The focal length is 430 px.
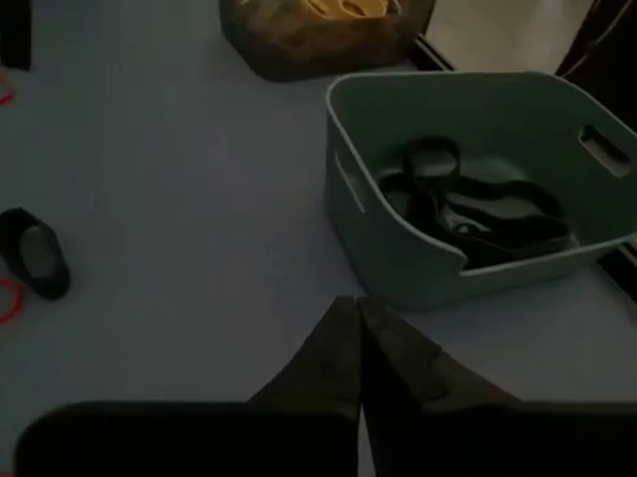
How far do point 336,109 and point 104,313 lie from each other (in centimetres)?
17.8

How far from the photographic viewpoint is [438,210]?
29.7cm

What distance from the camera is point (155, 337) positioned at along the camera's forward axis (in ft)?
0.735

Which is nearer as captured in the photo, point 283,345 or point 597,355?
point 283,345

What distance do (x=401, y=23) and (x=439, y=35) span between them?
2.468m

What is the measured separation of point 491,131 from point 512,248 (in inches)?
4.16

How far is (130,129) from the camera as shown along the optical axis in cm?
32.5

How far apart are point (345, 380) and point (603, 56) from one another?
2.420 metres

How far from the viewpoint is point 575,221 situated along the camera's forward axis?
319 millimetres

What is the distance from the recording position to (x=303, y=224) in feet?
0.959

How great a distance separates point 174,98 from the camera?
1.172ft

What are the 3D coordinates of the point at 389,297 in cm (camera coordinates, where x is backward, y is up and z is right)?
(-25.1, -3.4, 4.1)

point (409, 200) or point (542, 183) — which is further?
point (542, 183)

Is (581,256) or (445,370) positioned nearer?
(445,370)

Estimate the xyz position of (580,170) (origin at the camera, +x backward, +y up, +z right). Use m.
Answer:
(-0.314, 0.050, 0.192)

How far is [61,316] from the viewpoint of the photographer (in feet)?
0.732

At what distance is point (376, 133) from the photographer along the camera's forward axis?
305 millimetres
